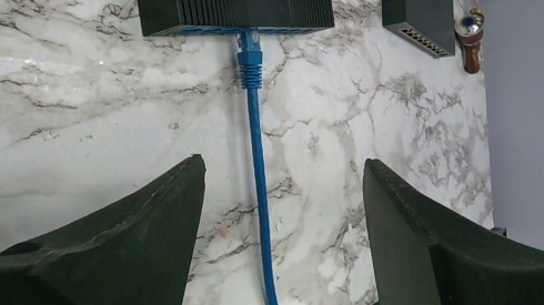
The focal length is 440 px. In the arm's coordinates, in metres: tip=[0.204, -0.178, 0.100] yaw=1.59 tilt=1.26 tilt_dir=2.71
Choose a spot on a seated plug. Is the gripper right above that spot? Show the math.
Seated plug: pixel (249, 57)
Where the gripper would land: (131, 173)
Gap right in the image ≈ 0.059 m
Gap up in the image ≈ 0.067 m
Image right, in the arm's axes = (cos(yaw), sin(yaw)) = (cos(1.59), sin(1.59)) = (-0.019, 1.000)
Image up, in the arm's axes = (-sin(yaw), cos(yaw)) = (-1.000, -0.019)
Move = gap right × image right + gap up × image up = 0.059 × (-0.019, 1.000) + 0.067 × (-1.000, -0.019) = (-0.068, 0.058) m
Target = tip + move = (0.204, -0.178) + (-0.068, 0.058) = (0.136, -0.120) m
Distance to move = √((-0.068)² + 0.058²) = 0.089 m
Lined up (within 0.02 m)? 0.089 ≥ 0.02, so no
